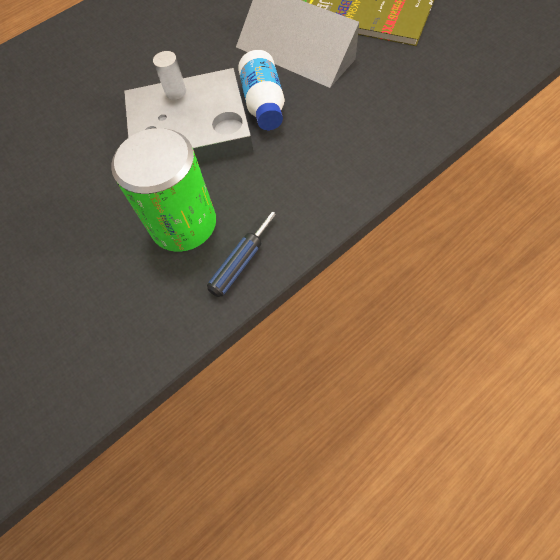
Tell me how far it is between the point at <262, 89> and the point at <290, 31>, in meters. ~0.129 m
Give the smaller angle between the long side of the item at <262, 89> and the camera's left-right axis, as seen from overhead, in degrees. ~79 degrees
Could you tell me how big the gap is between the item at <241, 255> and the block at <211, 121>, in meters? ~0.098 m
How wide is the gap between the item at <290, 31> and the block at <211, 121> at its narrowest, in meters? ~0.058 m
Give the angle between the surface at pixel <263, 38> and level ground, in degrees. ~40 degrees
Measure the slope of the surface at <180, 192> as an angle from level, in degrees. ~90 degrees
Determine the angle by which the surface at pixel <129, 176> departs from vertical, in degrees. ~89 degrees
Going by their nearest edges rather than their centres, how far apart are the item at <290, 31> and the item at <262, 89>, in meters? ~0.027 m
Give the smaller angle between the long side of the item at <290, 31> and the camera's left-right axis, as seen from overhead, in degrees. ~35 degrees
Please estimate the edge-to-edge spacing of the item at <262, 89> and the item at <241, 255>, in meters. ~0.119 m
